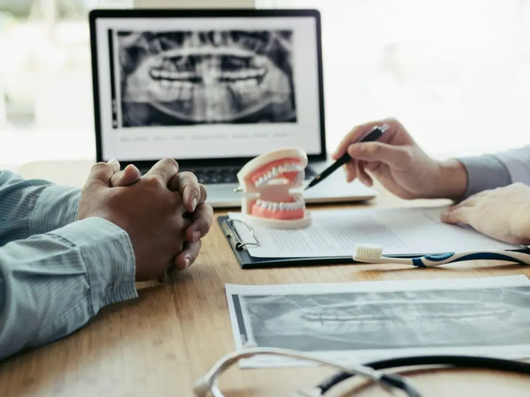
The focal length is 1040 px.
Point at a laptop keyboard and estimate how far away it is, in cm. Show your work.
Position in the image: (223, 175)
Opposite edges: (142, 173), (314, 175)
Size in pixels = √((314 − 142)² + (175 − 173)²) = 172 px
True size ≈ 21.2 cm
Distance = focal length × true size ÷ size in pixels = 1040 × 21.2 ÷ 172 = 128.2 cm
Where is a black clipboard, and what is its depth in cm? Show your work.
Position in the image: (270, 262)
Opposite edges: (224, 236), (355, 262)
Size in pixels = √((355 − 224)² + (262 − 236)²) = 134 px
True size ≈ 12.3 cm
Distance = focal length × true size ÷ size in pixels = 1040 × 12.3 ÷ 134 = 95.5 cm
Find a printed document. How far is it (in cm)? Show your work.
Position in the image: (365, 231)
Opposite edges: (239, 236), (518, 247)
Size in pixels = √((518 − 239)² + (247 − 236)²) = 279 px
True size ≈ 27.9 cm
Distance = focal length × true size ÷ size in pixels = 1040 × 27.9 ÷ 279 = 104.0 cm
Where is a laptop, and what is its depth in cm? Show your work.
Position in the image: (213, 92)
Opposite edges: (94, 64), (374, 192)
Size in pixels = √((374 − 94)² + (192 − 64)²) = 308 px
True size ≈ 40.2 cm
Distance = focal length × true size ÷ size in pixels = 1040 × 40.2 ÷ 308 = 135.7 cm
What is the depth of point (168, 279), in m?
0.93
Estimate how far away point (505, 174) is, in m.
1.19
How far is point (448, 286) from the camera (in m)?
0.90
